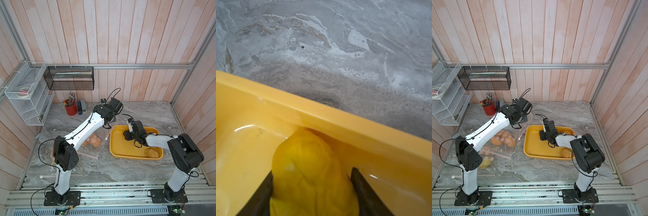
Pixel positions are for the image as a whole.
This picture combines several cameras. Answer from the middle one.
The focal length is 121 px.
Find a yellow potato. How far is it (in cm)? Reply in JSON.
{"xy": [308, 158], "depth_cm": 7.0}
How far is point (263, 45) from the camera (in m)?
0.176
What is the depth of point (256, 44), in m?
0.179
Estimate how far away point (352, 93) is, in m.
0.138
